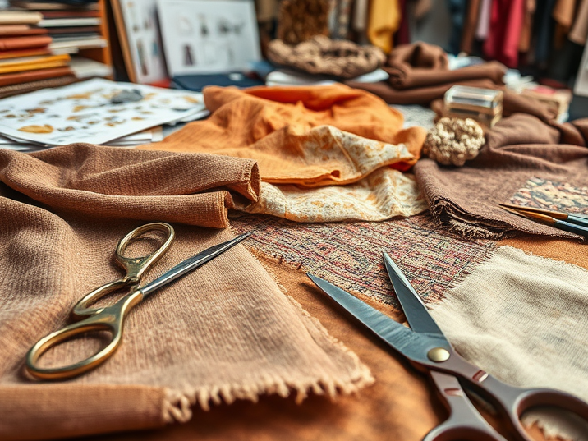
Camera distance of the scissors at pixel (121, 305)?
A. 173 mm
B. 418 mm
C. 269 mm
B

